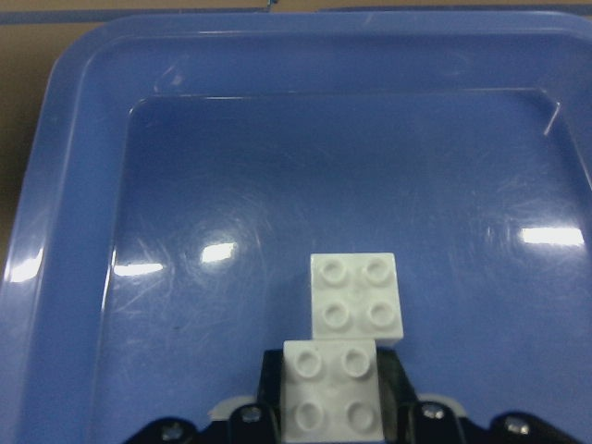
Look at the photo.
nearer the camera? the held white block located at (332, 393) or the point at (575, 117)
held white block located at (332, 393)
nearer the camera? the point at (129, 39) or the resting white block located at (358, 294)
resting white block located at (358, 294)
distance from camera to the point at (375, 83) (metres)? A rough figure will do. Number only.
0.22
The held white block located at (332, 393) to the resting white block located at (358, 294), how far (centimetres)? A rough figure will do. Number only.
4
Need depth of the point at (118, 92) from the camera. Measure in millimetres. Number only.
204
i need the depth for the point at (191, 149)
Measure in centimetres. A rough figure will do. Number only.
21
